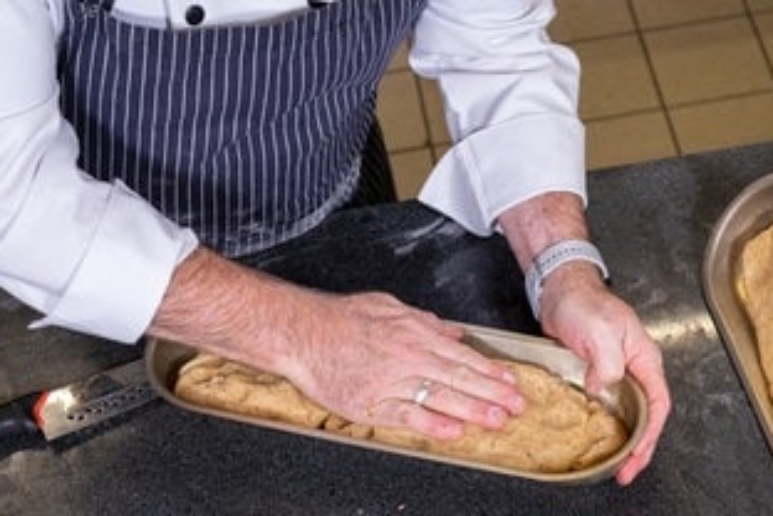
Query: Width of the metal wristwatch at <558, 261> please. (Unit: mm) Return JSON.
Result: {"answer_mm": 51}
Query: How long is the pale dough loaf at <511, 447> please? (Unit: mm) Return JSON.
Result: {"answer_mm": 275}
Query: Estimate the distance from the camera to the metal loaf pan at <479, 341>. (Unit: mm) Return JSON.
Result: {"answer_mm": 1132}
Query: Whats the length of the metal loaf pan at <479, 341>
(Unit: mm) Return JSON.
Result: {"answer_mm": 301}
Query: I want to know how far the pale dough loaf at <511, 447> is from the camera. (Unit: mm) Return JSON.
Result: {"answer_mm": 1100}
